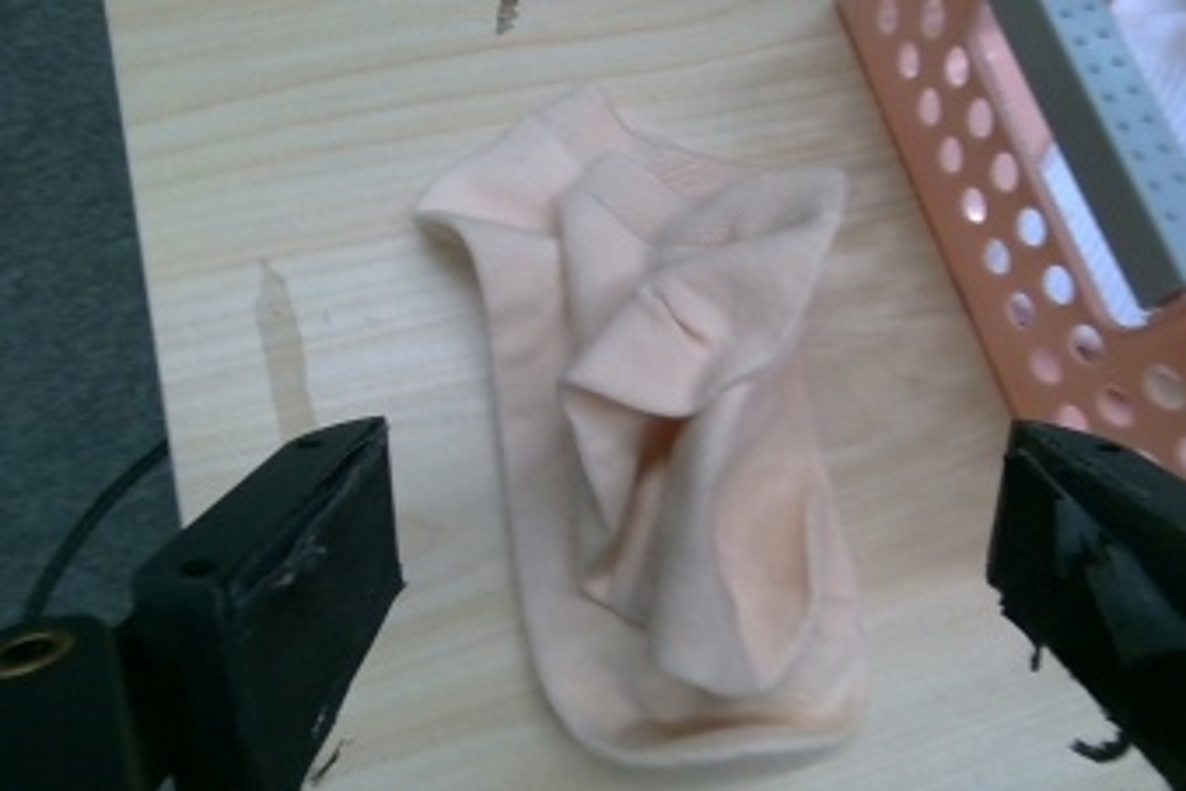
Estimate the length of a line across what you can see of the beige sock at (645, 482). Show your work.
Real size ≈ 16.9 cm
Opposite edges: (628, 132), (659, 765)
Apparent size = √((659 − 628)² + (765 − 132)²) = 634 px
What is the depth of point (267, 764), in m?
0.07
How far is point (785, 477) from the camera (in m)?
0.19
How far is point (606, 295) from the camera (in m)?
0.19
